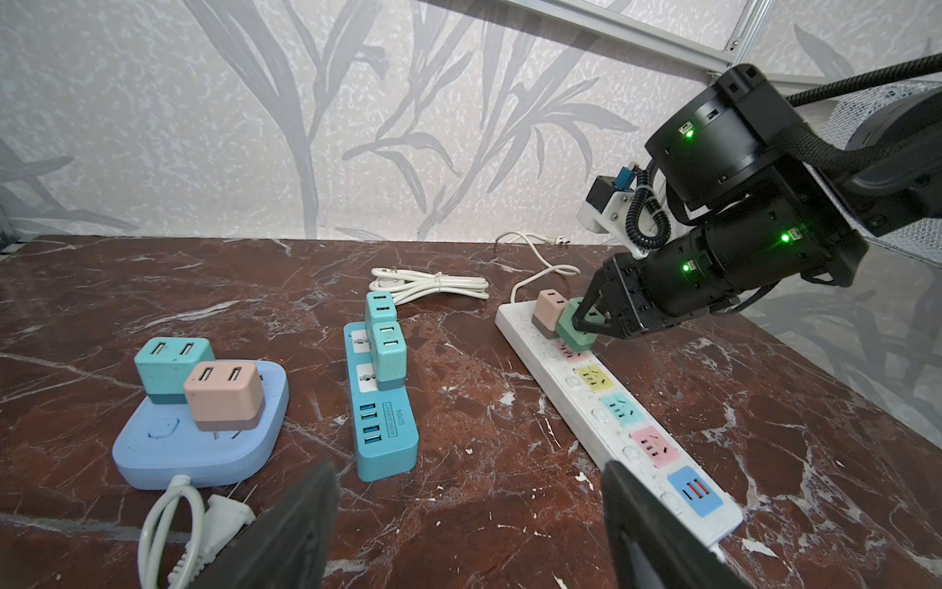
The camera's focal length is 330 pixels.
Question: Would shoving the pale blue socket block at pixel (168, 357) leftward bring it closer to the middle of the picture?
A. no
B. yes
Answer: A. no

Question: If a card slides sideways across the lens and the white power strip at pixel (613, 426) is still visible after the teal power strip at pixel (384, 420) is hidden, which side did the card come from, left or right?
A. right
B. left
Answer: B. left

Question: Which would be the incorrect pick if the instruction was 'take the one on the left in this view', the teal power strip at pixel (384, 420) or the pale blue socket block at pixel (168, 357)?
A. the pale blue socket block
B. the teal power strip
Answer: B. the teal power strip

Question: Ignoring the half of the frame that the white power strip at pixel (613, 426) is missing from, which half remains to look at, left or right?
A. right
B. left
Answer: A. right

